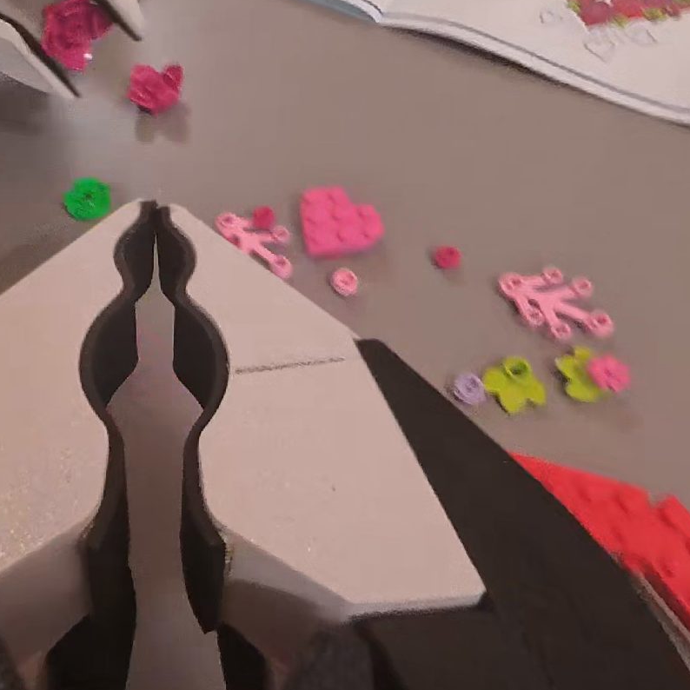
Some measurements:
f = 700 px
**Question:** Can you tell how far the spot at (432, 208) is from the camera? Don't use digits.
**Answer:** Twenty-four centimetres

**Question:** Distance of the spot at (241, 283) from the lens? Don't use digits.
**Answer:** Eleven centimetres

**Question:** Estimate how far from the lens the spot at (525, 332) is. Don't use digits.
**Answer:** Twenty-two centimetres

**Question:** What's the range from the camera to the spot at (435, 605)? Don't use digits.
**Answer:** Seven centimetres

